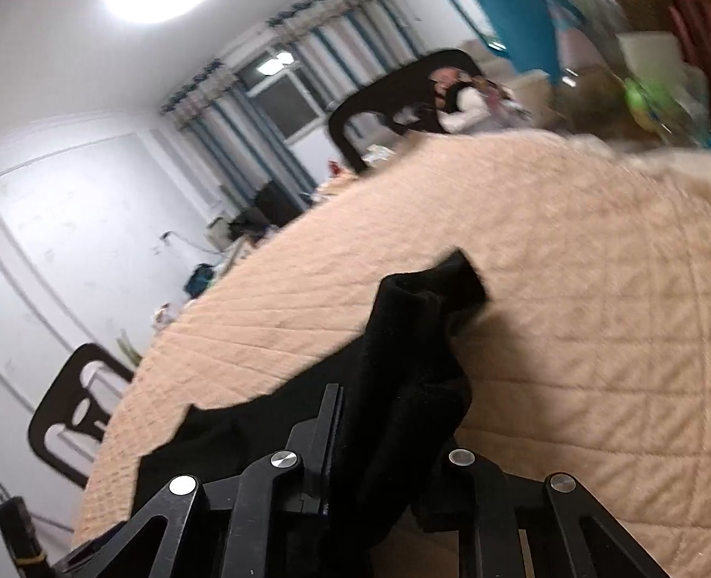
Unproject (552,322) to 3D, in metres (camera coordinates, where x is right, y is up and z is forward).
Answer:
(0.114, -0.018, 0.170)

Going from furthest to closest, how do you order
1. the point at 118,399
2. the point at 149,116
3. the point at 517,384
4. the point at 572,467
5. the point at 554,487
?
the point at 149,116 → the point at 118,399 → the point at 517,384 → the point at 572,467 → the point at 554,487

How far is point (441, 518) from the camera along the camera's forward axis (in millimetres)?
62

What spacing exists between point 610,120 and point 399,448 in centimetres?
45.1

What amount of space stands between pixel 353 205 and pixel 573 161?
1.261 ft

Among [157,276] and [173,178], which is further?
[173,178]

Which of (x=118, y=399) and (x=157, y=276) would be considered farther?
(x=157, y=276)

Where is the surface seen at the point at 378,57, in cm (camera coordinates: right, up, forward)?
(25.8, 294.5, 350.9)

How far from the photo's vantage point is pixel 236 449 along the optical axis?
234 millimetres

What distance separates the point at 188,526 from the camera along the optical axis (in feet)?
0.168

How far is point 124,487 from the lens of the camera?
1.073 feet

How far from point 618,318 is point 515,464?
0.097 m

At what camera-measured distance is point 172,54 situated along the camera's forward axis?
2.650m

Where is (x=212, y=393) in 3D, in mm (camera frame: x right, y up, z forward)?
(-173, -123, 363)

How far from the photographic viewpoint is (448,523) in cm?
6.2

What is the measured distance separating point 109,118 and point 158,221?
1492 mm

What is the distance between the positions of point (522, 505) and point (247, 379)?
1.046 ft

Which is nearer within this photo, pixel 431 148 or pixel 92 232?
pixel 431 148

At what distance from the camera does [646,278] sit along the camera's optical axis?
0.142 m

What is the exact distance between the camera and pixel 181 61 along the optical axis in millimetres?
2917

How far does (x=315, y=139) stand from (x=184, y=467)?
4.307 meters

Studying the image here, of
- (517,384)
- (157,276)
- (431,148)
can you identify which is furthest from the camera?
(157,276)

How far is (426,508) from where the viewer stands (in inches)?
2.51
